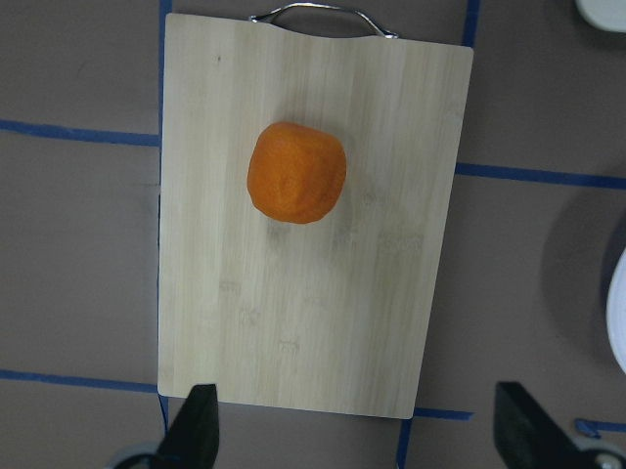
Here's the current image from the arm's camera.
Camera-wise, the point at (258, 58) or the point at (580, 430), which is closer? point at (258, 58)
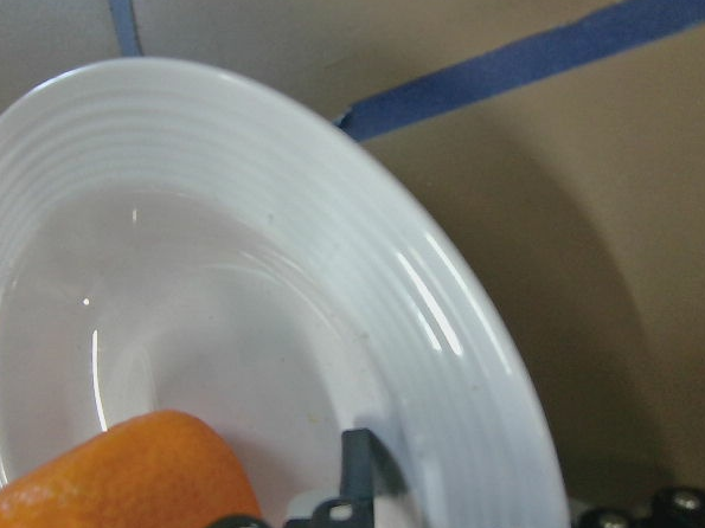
Camera-wise, the point at (113, 232) or the point at (564, 134), which is closer? point at (564, 134)
